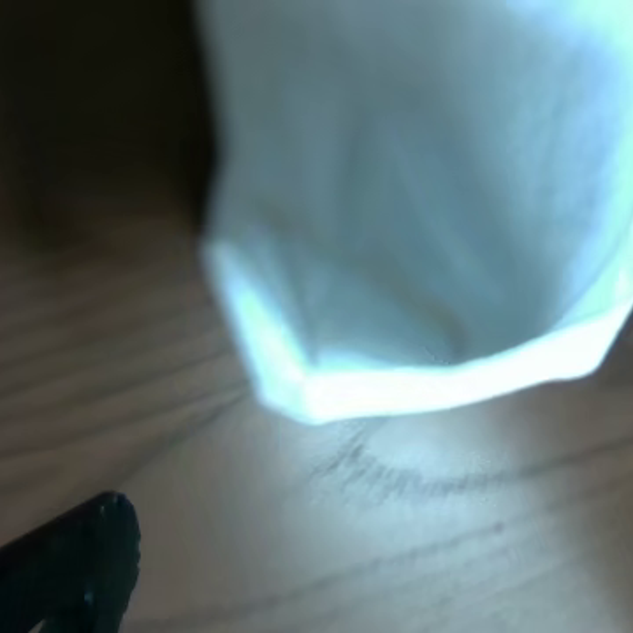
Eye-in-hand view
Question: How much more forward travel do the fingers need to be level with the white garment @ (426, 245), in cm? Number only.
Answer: 9.1

